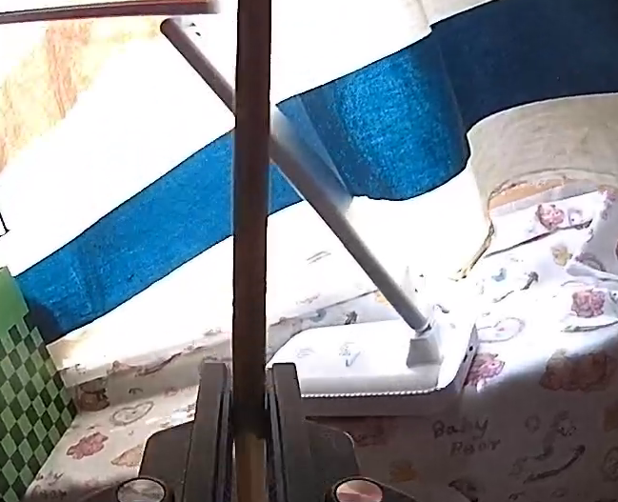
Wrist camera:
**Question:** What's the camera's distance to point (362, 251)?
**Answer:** 12.1 in from the camera.

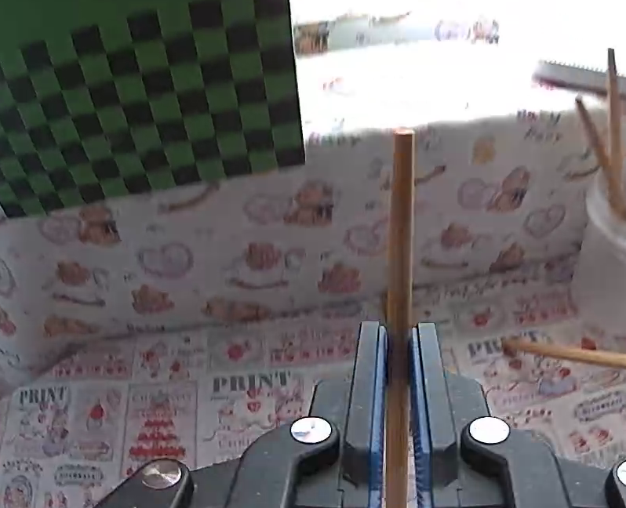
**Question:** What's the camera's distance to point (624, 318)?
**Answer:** 11.4 in from the camera.

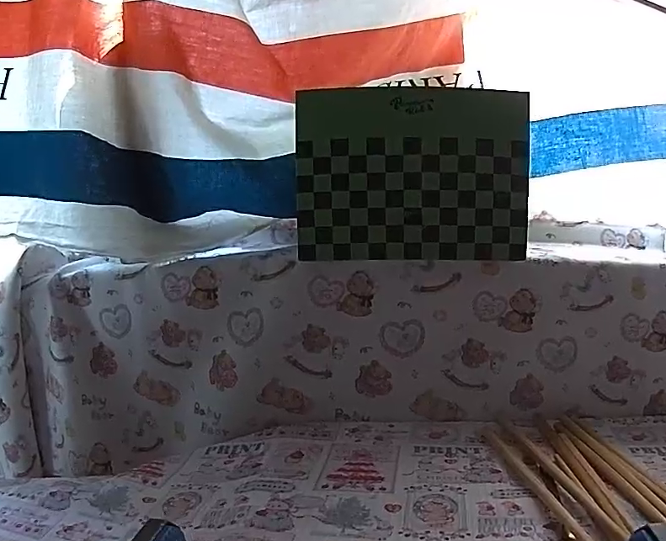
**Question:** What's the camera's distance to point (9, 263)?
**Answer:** 17.6 in from the camera.

